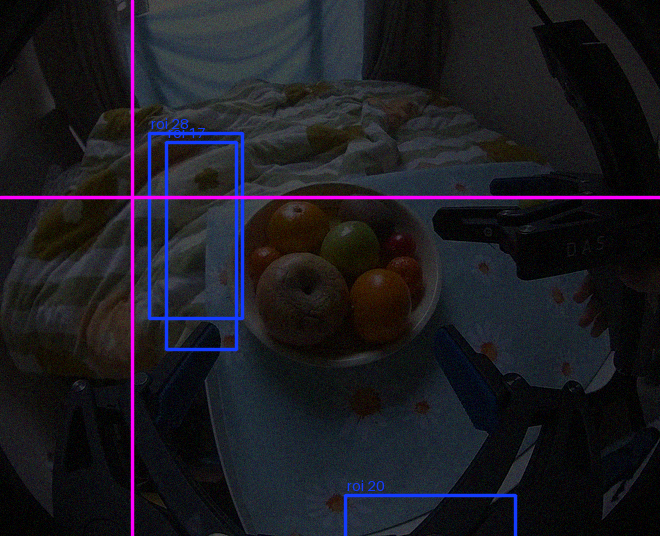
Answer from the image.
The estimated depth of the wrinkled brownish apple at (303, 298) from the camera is 17 cm.
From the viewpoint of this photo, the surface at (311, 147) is 67 cm away.
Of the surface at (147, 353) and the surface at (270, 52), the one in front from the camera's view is the surface at (147, 353).
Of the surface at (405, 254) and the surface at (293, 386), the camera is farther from the surface at (405, 254).
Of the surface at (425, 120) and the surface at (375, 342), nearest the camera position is the surface at (375, 342).
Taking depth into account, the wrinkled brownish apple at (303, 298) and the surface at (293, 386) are 9 cm apart.
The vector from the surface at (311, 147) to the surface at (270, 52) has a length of 92 cm.
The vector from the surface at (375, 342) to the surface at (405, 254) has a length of 9 cm.
